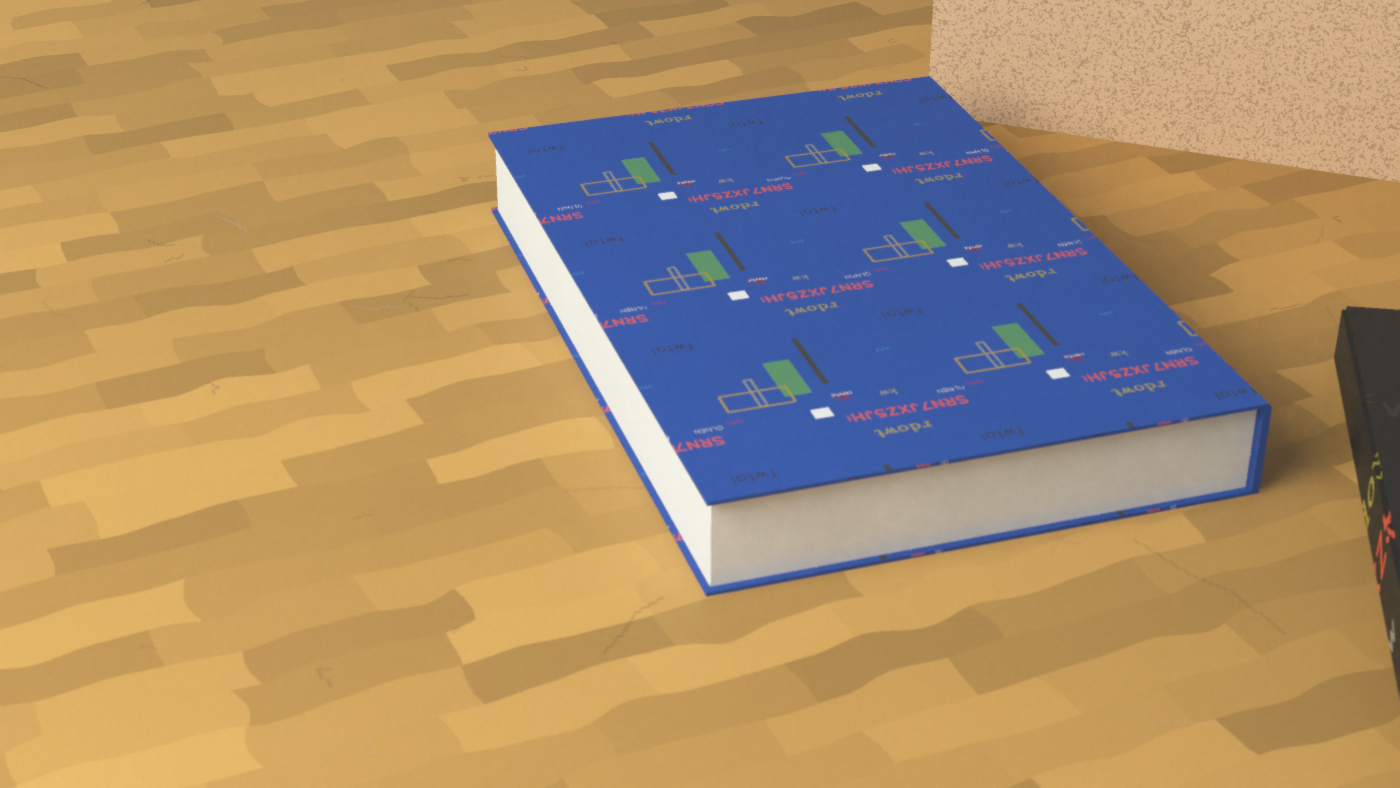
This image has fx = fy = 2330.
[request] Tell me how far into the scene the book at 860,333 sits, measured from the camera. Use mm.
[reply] 540 millimeters
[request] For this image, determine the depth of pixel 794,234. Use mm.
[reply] 584 millimeters
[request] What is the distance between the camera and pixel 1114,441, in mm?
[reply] 508 millimeters
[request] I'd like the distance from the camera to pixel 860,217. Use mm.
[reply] 592 millimeters
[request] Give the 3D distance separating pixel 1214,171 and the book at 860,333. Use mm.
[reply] 180 millimeters
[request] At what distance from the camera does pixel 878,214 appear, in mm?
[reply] 594 millimeters
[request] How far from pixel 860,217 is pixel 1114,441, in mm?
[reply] 112 millimeters
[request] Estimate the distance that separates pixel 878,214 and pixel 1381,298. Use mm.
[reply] 134 millimeters
